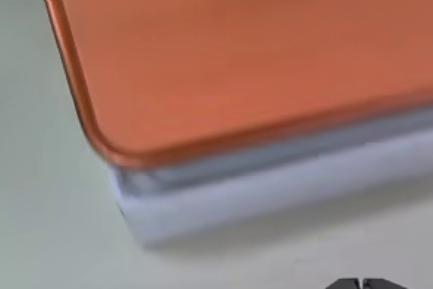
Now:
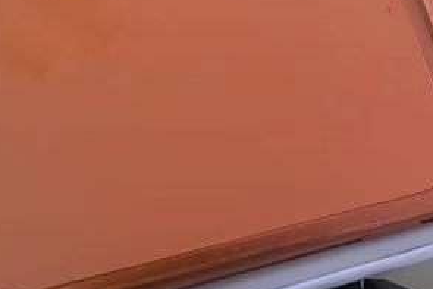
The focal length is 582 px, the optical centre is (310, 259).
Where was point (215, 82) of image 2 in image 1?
[367, 82]
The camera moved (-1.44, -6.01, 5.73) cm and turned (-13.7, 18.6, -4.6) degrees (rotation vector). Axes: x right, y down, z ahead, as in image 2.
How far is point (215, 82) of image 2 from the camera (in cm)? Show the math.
Match in image 1: (367, 82)
Lens distortion: small
With the camera's turn undone = (367, 82) rotated by (13.7, -18.6, 4.6) degrees = (193, -94)
Parallax in y = -94 - 82 = -176 px
Pixels from centre = -94 - 259 = -353 px
Depth = (focal length * move down - pixels from centre * move ahead) / parallax = (582 * (-6.01) - (-353) * 5.73) / (-176) = (-3497.82 - (-2022.69)) / (-176) = -1475.13 / (-176) = 8.4 cm
